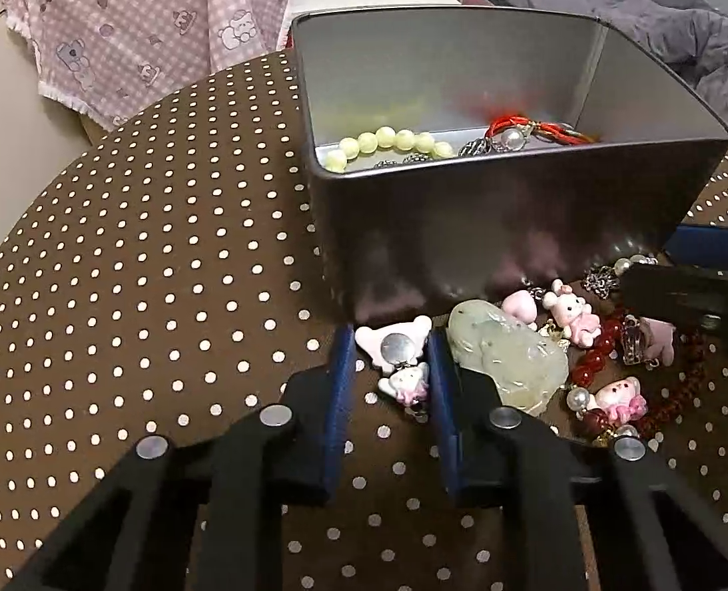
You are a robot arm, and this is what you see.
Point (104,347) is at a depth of 13.0 cm.
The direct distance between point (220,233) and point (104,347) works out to 6.6 cm.
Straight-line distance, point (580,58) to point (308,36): 12.7 cm.
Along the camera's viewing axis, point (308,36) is 13.3 cm out.
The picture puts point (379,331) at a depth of 12.8 cm.
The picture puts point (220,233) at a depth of 15.8 cm.
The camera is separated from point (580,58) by 15.2 cm.
